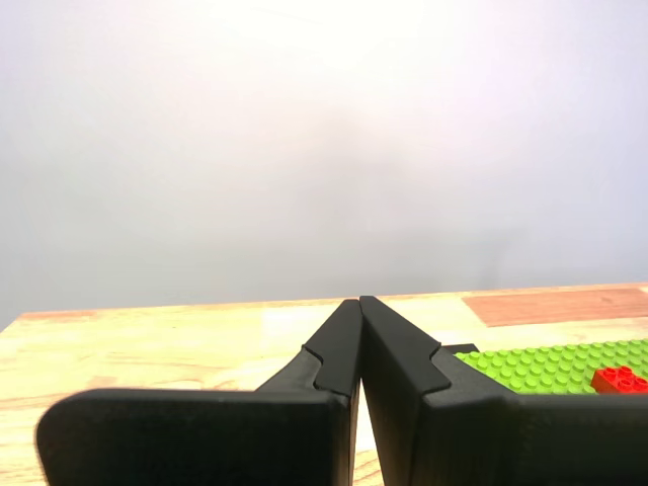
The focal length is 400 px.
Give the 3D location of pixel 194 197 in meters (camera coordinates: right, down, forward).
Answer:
(-0.301, -0.106, 0.951)

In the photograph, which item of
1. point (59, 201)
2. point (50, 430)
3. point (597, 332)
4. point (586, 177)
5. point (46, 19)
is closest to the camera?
point (50, 430)

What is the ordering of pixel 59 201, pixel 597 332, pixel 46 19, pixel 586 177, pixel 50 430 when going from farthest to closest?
pixel 586 177 > pixel 59 201 > pixel 46 19 > pixel 597 332 > pixel 50 430

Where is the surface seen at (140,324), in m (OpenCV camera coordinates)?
(-0.208, 0.095, 0.456)

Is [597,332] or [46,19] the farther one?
[46,19]

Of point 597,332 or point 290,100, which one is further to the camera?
point 290,100

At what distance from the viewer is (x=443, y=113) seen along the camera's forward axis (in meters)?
0.976

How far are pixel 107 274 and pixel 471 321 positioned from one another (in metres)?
0.867

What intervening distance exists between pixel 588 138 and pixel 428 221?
479mm

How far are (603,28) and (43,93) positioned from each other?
129.9cm

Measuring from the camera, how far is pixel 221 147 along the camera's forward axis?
92.4 cm

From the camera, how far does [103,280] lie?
984 millimetres

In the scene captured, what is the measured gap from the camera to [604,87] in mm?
1009

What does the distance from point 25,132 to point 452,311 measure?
937 mm

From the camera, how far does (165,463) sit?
0.120 feet

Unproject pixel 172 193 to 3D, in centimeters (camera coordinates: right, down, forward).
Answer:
(-35.1, -11.4, 94.0)

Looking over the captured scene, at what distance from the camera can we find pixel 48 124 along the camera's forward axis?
855 millimetres

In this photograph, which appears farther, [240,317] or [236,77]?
[236,77]

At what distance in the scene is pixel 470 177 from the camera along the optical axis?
1.044 meters

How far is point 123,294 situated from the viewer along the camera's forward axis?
3.280 feet

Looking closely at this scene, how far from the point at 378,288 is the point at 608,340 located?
0.684 meters

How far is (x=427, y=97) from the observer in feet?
3.140

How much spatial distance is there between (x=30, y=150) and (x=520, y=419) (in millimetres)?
1081
